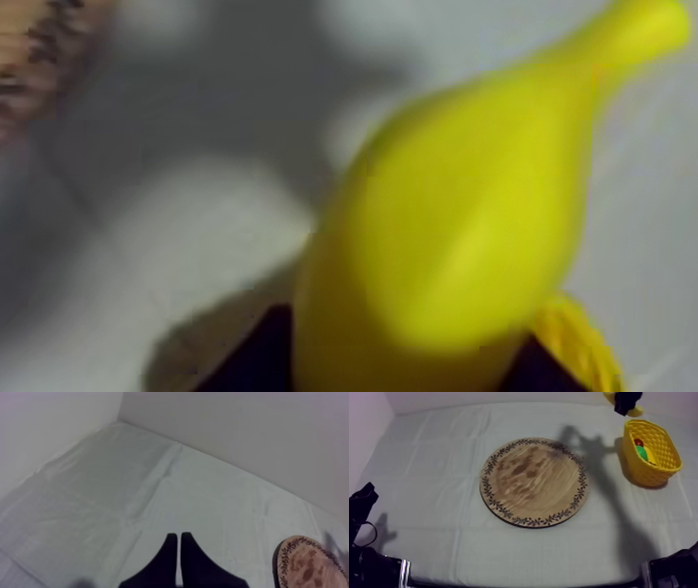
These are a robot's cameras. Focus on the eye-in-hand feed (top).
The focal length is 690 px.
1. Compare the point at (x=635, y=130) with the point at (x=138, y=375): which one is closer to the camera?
The point at (x=138, y=375)
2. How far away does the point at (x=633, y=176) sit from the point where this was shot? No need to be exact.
38 centimetres
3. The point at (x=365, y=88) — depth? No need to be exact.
32 centimetres
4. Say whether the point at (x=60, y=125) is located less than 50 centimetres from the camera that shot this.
Yes
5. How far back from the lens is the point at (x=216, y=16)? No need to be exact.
29 centimetres
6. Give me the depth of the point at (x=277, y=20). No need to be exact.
30 centimetres
